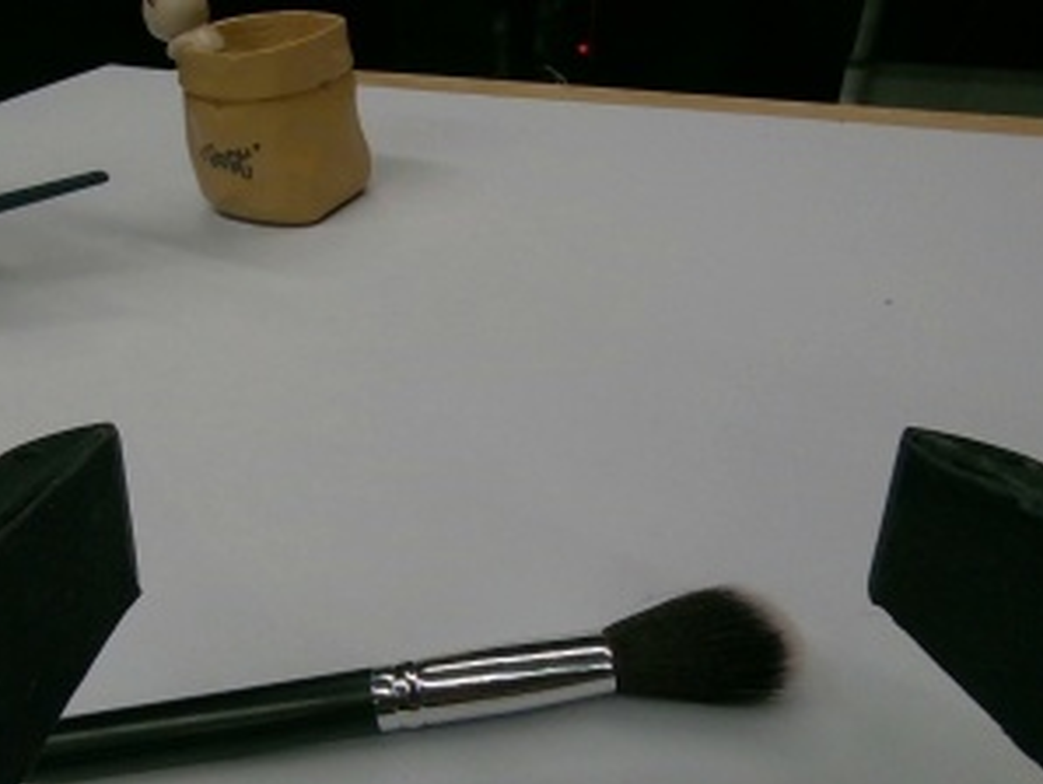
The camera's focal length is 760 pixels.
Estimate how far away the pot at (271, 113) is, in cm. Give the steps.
Physical size ≈ 7.6 cm
Opposite edges: (188, 136), (354, 106)
Size in pixels = √((354 − 188)² + (136 − 106)²) = 169 px
Distance = focal length × physical size / size in pixels = 760 × 7.6 / 169 = 34.2 cm
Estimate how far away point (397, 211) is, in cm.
34.8
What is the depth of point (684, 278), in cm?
27.6
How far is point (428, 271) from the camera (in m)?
0.30
